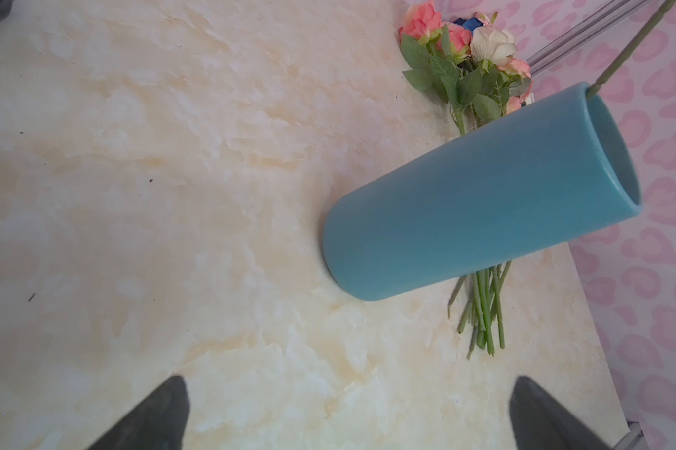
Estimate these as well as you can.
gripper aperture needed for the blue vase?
Around 0.080 m, I'd say.
